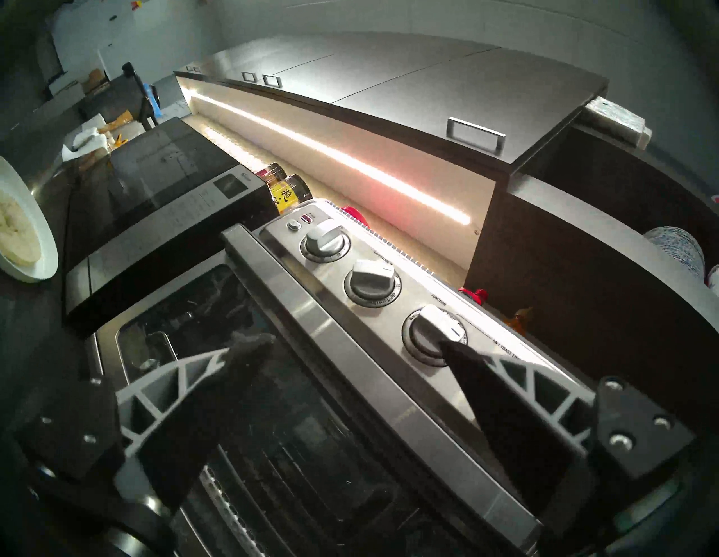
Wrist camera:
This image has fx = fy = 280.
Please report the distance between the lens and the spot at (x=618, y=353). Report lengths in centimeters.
40.7 cm.
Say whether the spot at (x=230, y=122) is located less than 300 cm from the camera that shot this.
Yes.
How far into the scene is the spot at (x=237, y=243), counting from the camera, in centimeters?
23.3 cm.
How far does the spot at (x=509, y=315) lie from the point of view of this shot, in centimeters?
59.3 cm.
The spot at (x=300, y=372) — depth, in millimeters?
231 mm.
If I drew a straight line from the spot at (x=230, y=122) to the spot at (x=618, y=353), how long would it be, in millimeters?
1750 mm.
